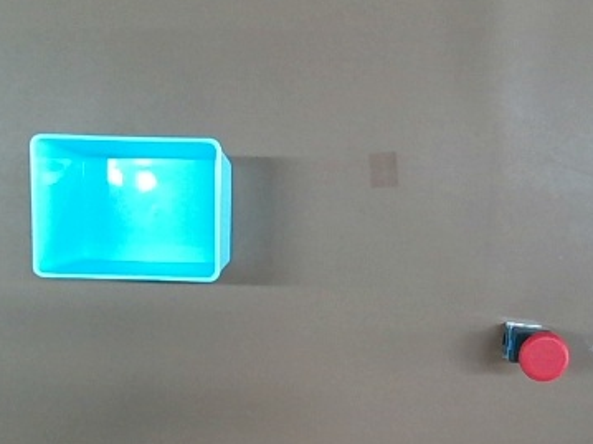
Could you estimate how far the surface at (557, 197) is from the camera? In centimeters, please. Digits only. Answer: 53.6
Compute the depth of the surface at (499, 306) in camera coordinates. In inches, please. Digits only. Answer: 21.3
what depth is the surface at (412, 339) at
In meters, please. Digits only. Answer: 0.549
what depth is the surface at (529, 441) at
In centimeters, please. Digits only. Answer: 53.7
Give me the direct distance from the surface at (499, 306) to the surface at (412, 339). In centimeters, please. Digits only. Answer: 8.2
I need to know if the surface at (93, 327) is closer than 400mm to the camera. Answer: No.
